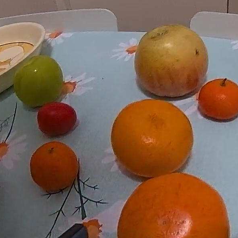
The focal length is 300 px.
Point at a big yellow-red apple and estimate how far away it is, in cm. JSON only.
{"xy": [171, 60], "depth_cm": 25.2}
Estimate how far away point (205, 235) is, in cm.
11.9
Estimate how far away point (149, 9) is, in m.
1.221
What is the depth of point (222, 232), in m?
0.125
